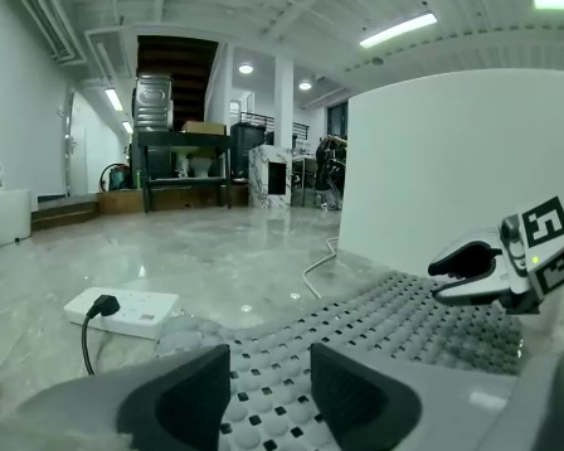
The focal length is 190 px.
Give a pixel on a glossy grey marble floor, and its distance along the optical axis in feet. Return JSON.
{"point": [224, 256], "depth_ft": 2}
